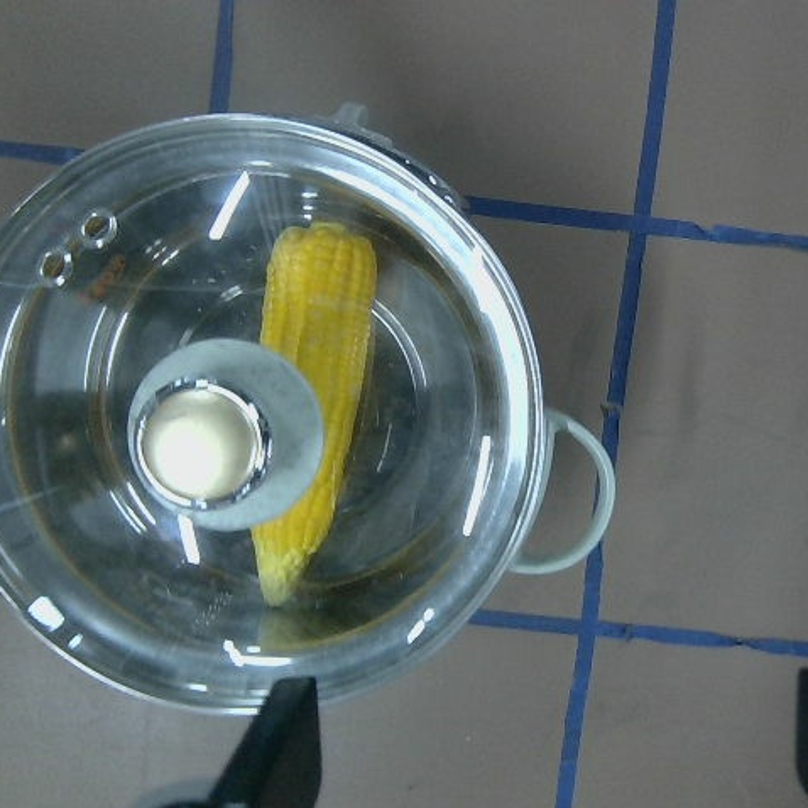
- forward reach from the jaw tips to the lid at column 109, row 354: 21 cm
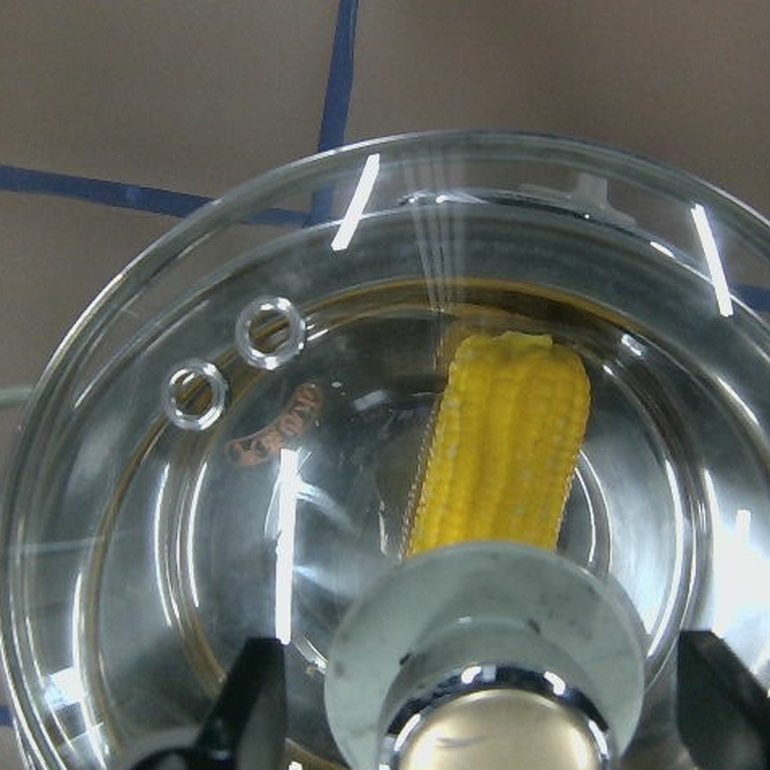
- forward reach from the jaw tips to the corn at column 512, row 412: 8 cm
